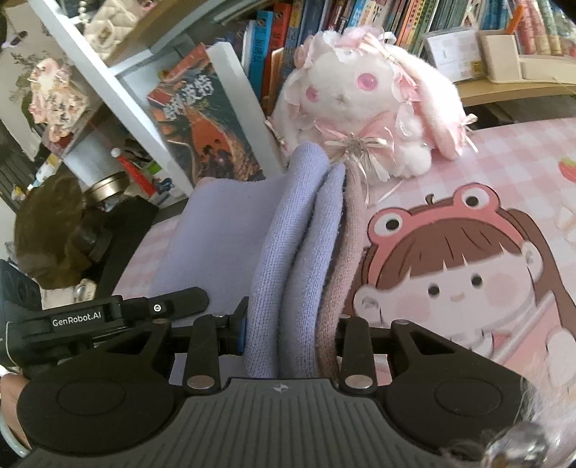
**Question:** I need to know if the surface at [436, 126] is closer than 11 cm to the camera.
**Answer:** no

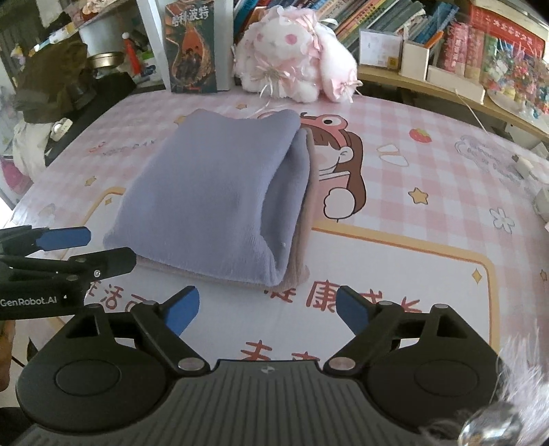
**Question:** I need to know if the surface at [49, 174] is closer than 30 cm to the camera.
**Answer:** no

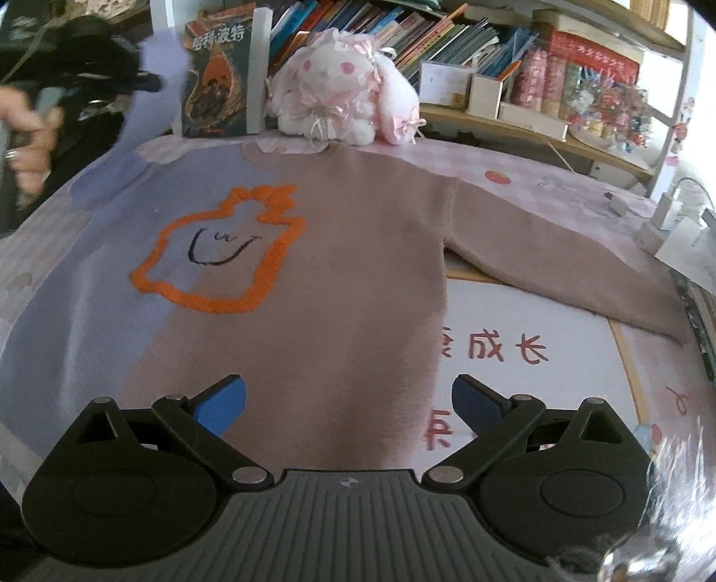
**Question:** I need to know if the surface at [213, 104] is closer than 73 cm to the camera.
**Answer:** yes

